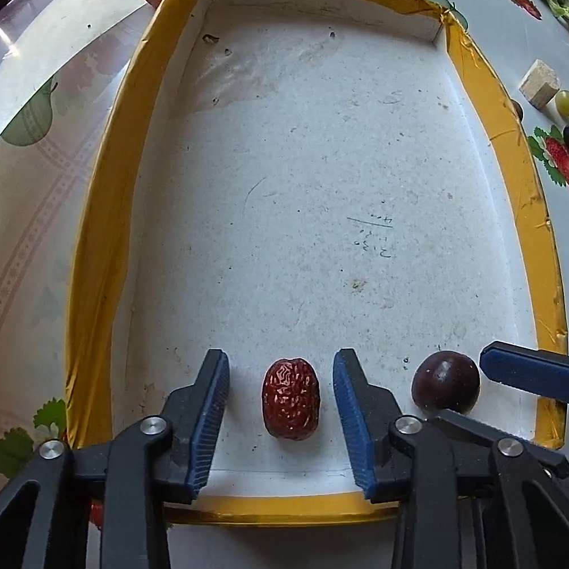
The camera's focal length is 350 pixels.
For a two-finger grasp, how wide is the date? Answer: roughly 2.0 cm
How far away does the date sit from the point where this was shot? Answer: roughly 11.1 cm
